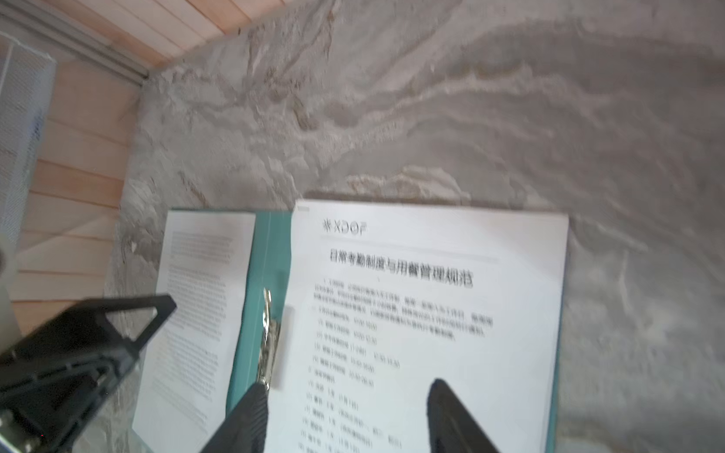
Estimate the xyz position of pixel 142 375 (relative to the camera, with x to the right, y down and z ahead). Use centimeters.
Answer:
(-32.0, 20.4, 40.0)

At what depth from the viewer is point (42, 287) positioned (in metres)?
0.502

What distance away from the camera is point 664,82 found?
17.0 centimetres

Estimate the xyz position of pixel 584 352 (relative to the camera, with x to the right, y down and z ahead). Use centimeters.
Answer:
(12.0, 6.4, 16.7)

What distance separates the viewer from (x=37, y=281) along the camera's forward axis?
496 mm

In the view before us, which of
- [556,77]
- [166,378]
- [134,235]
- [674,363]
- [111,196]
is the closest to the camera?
[674,363]

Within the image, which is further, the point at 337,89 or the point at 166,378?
the point at 166,378

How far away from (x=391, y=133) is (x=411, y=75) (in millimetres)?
48

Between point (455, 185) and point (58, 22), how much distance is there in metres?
0.712

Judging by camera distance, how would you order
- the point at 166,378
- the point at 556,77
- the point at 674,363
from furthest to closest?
1. the point at 166,378
2. the point at 556,77
3. the point at 674,363

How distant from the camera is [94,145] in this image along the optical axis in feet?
1.808

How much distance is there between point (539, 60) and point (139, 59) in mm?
701

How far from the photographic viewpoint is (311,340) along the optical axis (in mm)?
257

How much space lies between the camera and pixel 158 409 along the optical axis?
14.41 inches

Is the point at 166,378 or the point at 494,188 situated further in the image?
the point at 166,378

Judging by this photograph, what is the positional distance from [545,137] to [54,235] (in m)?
0.771

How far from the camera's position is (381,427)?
0.213 m

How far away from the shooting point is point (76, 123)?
52.7 centimetres

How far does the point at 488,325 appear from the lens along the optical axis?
0.188m

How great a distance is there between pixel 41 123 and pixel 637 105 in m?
0.690

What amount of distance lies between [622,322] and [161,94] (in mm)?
660

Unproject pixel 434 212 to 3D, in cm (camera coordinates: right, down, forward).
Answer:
(5.1, -0.9, 21.8)

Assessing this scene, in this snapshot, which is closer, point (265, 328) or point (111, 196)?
point (265, 328)
